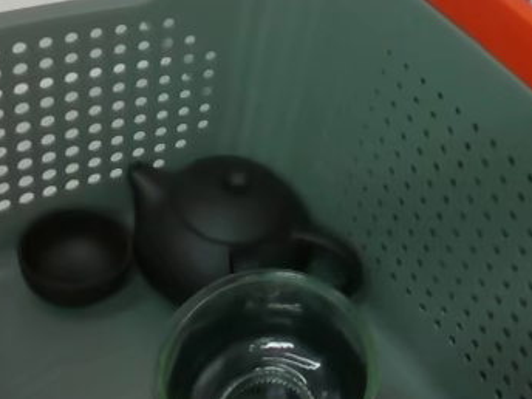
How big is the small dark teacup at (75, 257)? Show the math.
Actual size ≈ 4.8 cm
Edge pixels: (75, 209), (75, 306)
Size in the image = 306 - 209 = 97 px
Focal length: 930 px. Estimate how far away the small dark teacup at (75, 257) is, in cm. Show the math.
Distance = focal length · actual size / size in the image = 930 · 4.8 / 97 = 46.0 cm
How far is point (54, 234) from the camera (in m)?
0.437
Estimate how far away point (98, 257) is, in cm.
43.9
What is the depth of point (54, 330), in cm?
41.8
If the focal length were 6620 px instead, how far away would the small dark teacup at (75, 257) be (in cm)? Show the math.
Distance = focal length · actual size / size in the image = 6620 · 4.8 / 97 = 327.6 cm
